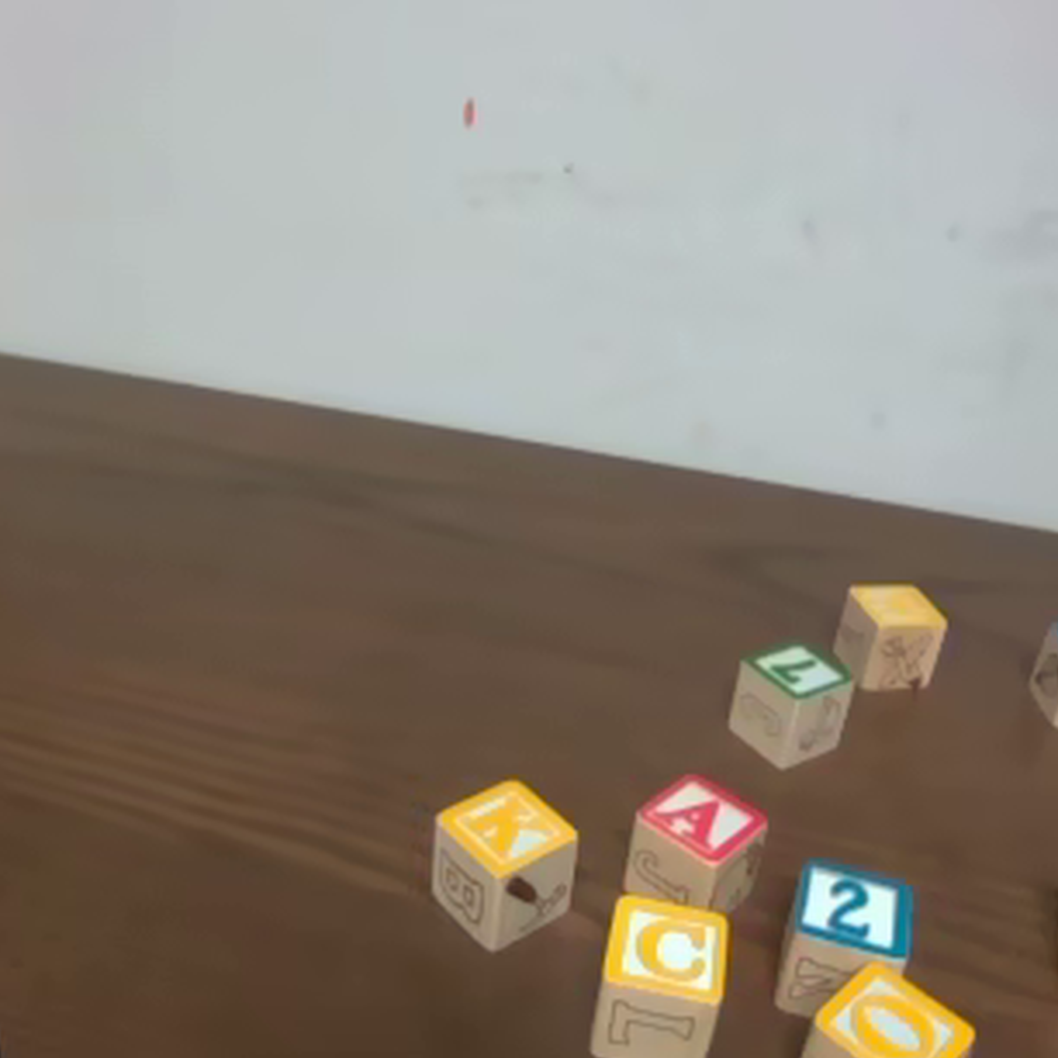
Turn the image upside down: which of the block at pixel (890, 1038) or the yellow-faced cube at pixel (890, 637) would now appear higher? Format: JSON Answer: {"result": "the block"}
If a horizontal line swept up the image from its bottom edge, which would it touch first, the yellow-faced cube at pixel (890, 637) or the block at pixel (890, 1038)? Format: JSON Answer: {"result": "the block"}
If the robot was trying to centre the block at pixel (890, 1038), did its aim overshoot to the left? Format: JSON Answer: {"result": "yes"}
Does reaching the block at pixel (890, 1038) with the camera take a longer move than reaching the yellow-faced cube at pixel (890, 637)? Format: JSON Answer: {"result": "no"}
